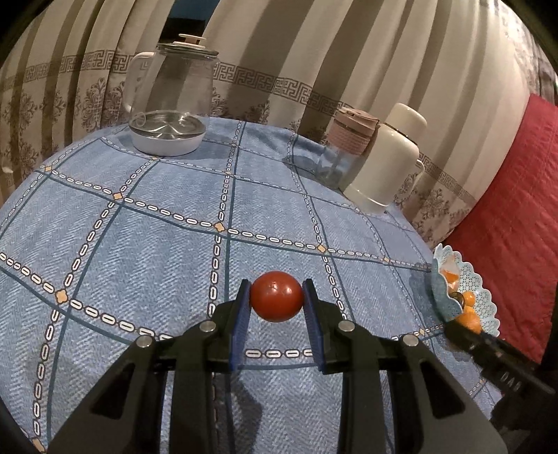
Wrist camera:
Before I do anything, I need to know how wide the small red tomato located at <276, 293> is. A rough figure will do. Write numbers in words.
twenty-nine millimetres

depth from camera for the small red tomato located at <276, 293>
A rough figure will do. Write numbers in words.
one hundred eight millimetres

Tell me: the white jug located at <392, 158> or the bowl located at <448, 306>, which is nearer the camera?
the bowl

